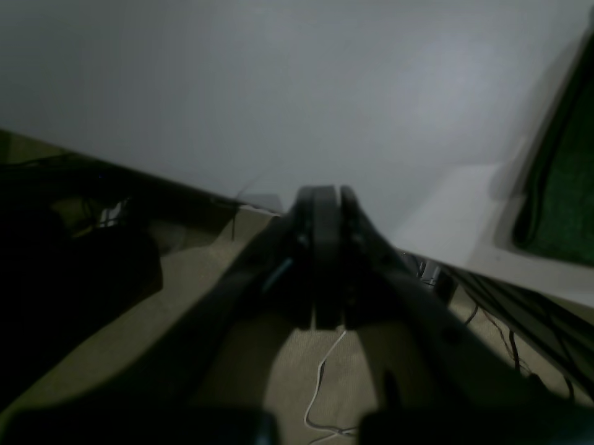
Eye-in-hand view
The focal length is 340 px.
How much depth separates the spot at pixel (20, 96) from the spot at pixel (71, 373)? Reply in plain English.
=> 870 mm behind.
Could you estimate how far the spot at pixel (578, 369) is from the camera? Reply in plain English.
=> It's roughly 376 mm from the lens.
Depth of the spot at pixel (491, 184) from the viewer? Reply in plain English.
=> The spot at pixel (491, 184) sits about 149 mm away.
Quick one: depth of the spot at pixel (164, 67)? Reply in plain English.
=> It's roughly 142 mm from the lens.
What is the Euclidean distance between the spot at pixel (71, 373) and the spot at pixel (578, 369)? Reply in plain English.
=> About 1205 mm, straight-line.
